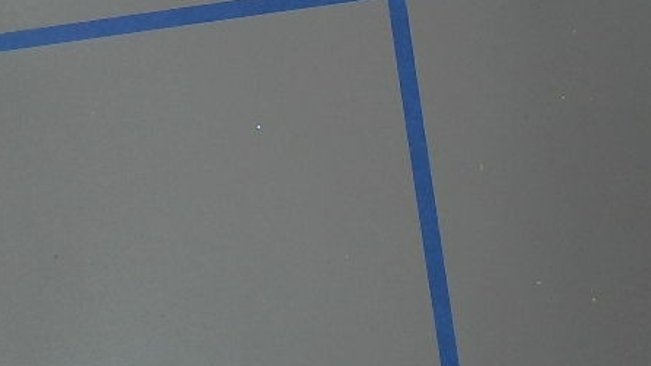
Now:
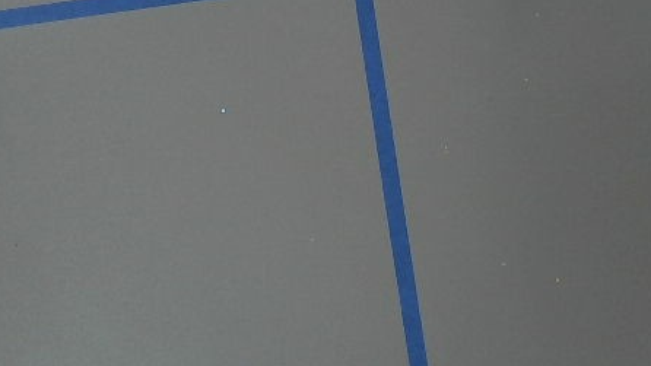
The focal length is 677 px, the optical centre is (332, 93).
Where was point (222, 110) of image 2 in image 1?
[257, 126]
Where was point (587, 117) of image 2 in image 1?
[624, 135]
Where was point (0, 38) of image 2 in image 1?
[41, 55]
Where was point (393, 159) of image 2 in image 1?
[427, 176]
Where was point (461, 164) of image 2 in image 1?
[496, 181]
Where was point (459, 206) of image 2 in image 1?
[493, 223]
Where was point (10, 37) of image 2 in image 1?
[51, 54]
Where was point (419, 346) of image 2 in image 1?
[453, 362]
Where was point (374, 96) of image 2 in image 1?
[408, 113]
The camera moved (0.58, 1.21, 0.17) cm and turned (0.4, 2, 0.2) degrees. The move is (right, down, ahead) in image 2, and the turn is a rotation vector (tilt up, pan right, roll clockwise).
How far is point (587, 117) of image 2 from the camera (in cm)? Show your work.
Match in image 1: (624, 135)
Lens distortion: small
With the camera's turn undone = (624, 135) rotated by (-0.4, -2, -0.2) degrees = (597, 138)
Parallax in y = 138 - 117 = 21 px
Pixels from centre = 138 - 93 = 45 px
Depth = (focal length · move down - pixels from centre · move ahead) / parallax = (677 · 1.21 - 45 · 0.17) / 21 = (819.17 - 7.65) / 21 = 811.52 / 21 = 38.6 cm
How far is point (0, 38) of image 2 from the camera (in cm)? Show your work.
Match in image 1: (41, 55)
Lens distortion: small
With the camera's turn undone = (41, 55) rotated by (-0.4, -2, -0.2) degrees = (13, 60)
Parallax in y = 60 - 38 = 22 px
Pixels from centre = 60 - 93 = -33 px
Depth = (focal length · move down - pixels from centre · move ahead) / parallax = (677 · 1.21 - (-33) · 0.17) / 22 = (819.17 - (-5.61)) / 22 = 824.78 / 22 = 37.5 cm
